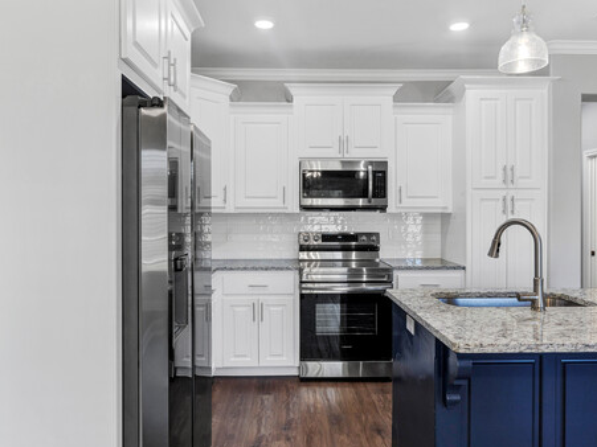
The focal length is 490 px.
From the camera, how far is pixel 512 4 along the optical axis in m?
3.13

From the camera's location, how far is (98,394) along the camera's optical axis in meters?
1.59

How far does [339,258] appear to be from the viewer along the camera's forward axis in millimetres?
4376

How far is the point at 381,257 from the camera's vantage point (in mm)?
4505

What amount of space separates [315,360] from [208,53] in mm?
2613

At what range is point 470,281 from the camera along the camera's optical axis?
3.89 meters

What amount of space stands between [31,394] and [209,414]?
3.77 ft

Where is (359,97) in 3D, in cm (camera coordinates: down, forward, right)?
(-104, 404, 50)

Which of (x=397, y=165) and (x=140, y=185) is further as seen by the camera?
(x=397, y=165)

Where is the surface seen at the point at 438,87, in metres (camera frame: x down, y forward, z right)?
(-1.26, 4.57, 1.31)

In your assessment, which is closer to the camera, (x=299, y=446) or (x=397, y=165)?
(x=299, y=446)

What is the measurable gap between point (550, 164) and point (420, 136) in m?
1.05

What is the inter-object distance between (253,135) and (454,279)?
2.00 meters

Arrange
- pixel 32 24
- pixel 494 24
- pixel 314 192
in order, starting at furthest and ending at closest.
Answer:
pixel 314 192 > pixel 494 24 > pixel 32 24

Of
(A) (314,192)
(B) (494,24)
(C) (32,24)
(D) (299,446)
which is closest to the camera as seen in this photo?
(C) (32,24)

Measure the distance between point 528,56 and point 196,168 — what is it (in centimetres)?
153

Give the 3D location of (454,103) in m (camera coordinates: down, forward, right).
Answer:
(-1.01, 4.14, 1.32)

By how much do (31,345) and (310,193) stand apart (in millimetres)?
2730

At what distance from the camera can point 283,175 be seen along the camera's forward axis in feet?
13.5

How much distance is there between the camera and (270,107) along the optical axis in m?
4.07

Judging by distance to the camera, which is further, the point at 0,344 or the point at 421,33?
the point at 421,33

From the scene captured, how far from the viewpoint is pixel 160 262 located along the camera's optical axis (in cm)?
169

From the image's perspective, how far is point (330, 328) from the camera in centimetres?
384
